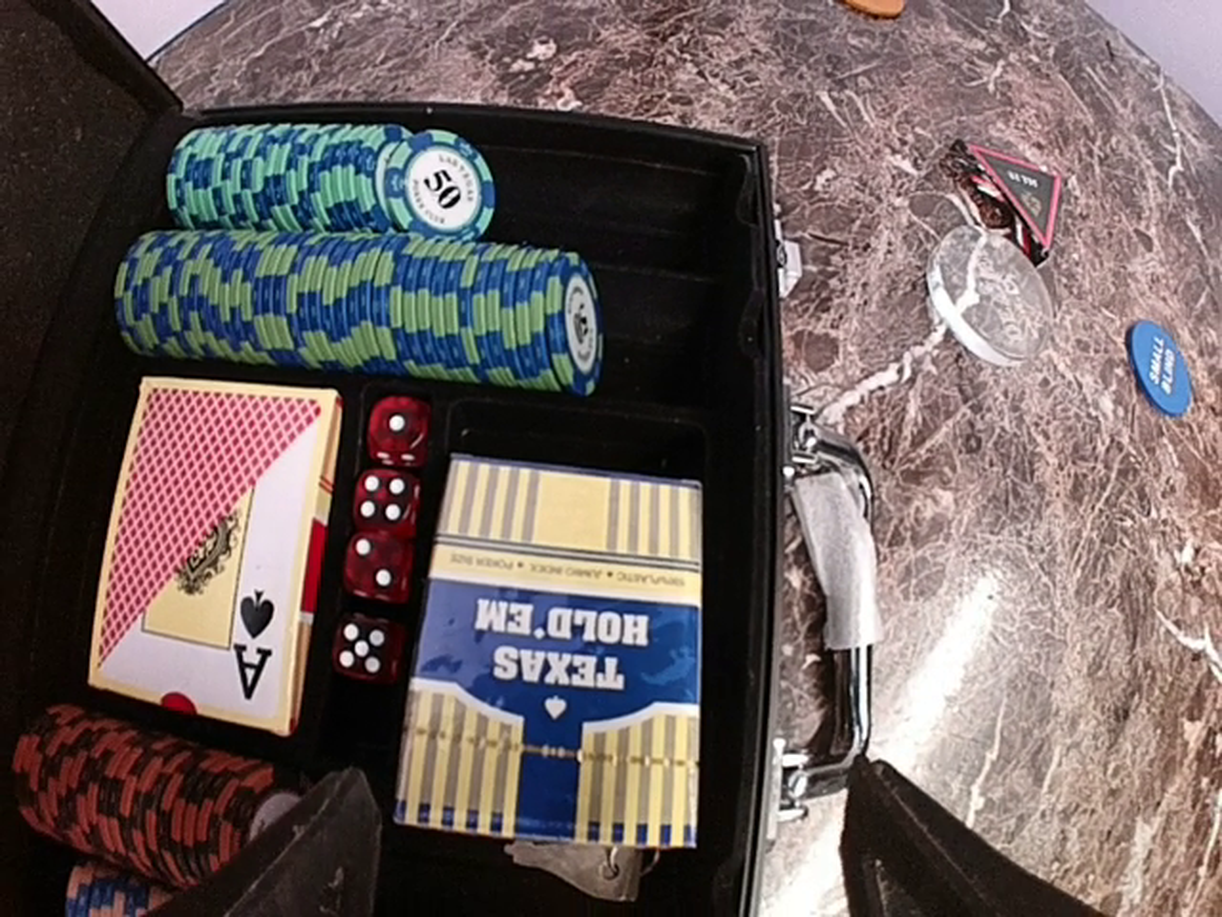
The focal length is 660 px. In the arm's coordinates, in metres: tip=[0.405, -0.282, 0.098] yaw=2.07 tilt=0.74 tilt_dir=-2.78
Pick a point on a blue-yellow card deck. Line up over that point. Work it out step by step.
Blue-yellow card deck: at (554, 717)
Going straight down, the gripper lands at: (587, 770)
Offset right in the picture ~ -0.007 m
Offset up in the picture ~ 0.012 m
Picture right, in the arm's axes = (cos(yaw), sin(yaw)) = (cos(2.07), sin(2.07)) = (-0.479, 0.878)
Picture up, in the arm's axes = (-sin(yaw), cos(yaw)) = (-0.878, -0.479)
Move = offset right * picture right + offset up * picture up = -0.007 * (-0.479, 0.878) + 0.012 * (-0.878, -0.479) = (-0.007, -0.012) m
Goal = tip + move = (0.405, -0.282) + (-0.007, -0.012) = (0.398, -0.294) m
Distance to move = sqrt((-0.007)**2 + (-0.012)**2) = 0.014 m
Lined up before the move (within 0.02 m)? 0.014 < 0.02, so yes
